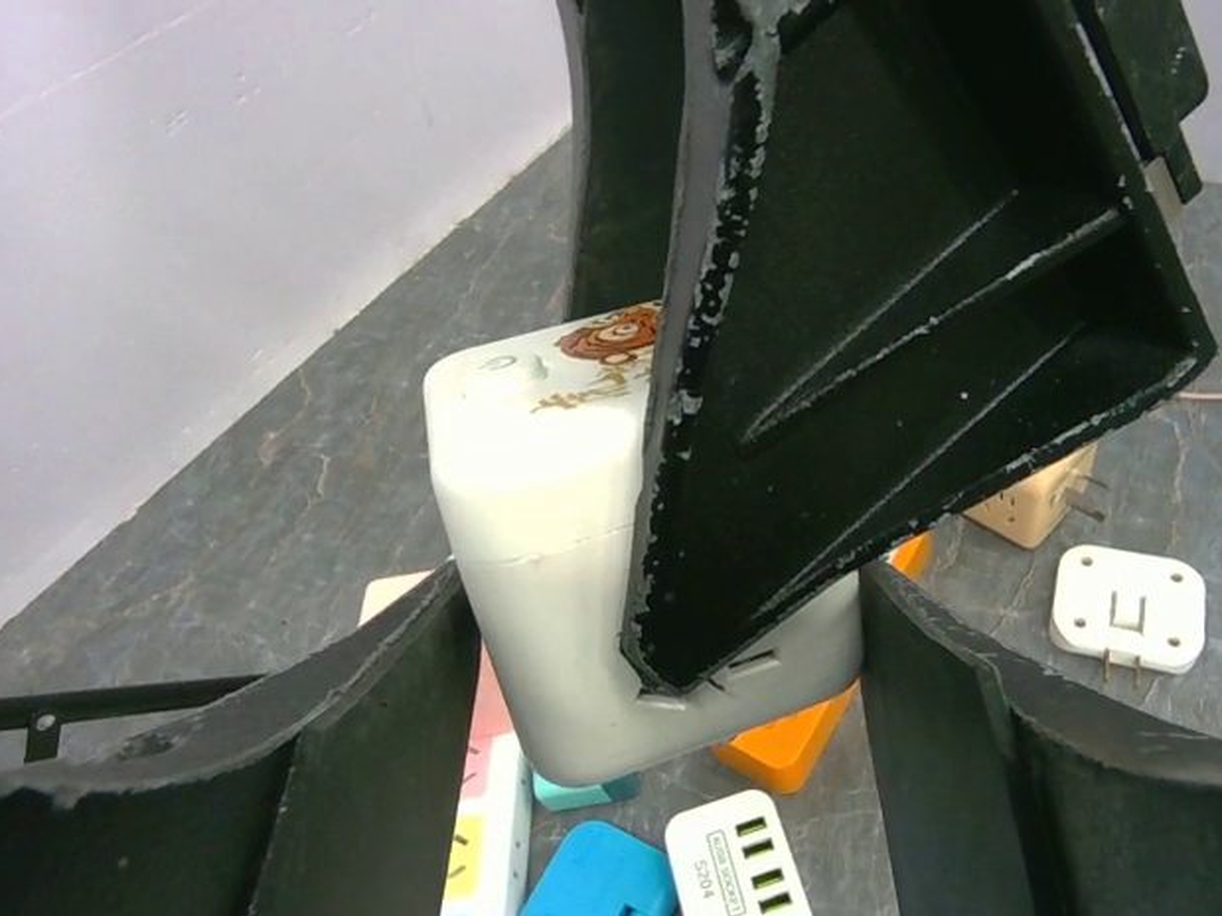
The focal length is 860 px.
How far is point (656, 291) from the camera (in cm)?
14.7
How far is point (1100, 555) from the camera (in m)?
0.42
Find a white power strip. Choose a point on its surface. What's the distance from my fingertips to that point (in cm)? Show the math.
Where the fingertips would meet: at (673, 583), depth ≈ 14.9 cm
White power strip: at (725, 839), depth ≈ 35.3 cm
Ahead = object depth - fingertip depth = 35.3 - 14.9 = 20.4 cm
Right of the fingertips ≈ 1.9 cm
Down from the fingertips ≈ 13.2 cm
Distance = sqrt(ahead^2 + right^2 + down^2) = sqrt(20.4^2 + 1.9^2 + 13.2^2) = 24.4 cm
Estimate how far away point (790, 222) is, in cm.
9.0
